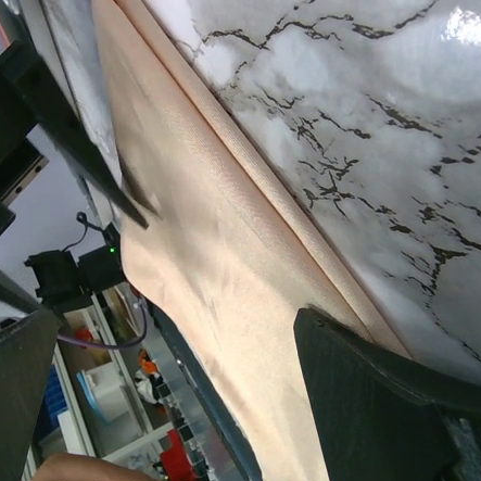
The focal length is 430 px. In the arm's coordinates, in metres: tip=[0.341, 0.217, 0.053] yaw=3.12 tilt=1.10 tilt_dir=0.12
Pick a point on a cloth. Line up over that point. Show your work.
Cloth: pixel (230, 257)
Where the gripper would land: (270, 273)
Error right in the image: about -0.025 m
Error up in the image: about -0.024 m, ignoring height (the point only appears above the landing spot because of the viewpoint)
Image right, in the arm's axes = (cos(yaw), sin(yaw)) = (cos(3.12), sin(3.12)) = (-1.000, 0.022)
Image up, in the arm's axes = (-sin(yaw), cos(yaw)) = (-0.022, -1.000)
Move = error right * image right + error up * image up = -0.025 * (-1.000, 0.022) + (-0.024) * (-0.022, -1.000) = (0.026, 0.023) m
Goal = tip + move = (0.341, 0.217) + (0.026, 0.023) = (0.367, 0.240) m
Distance to move = sqrt(0.026^2 + 0.023^2) = 0.035 m
Lined up already (within 0.02 m)? 0.035 >= 0.02, so no
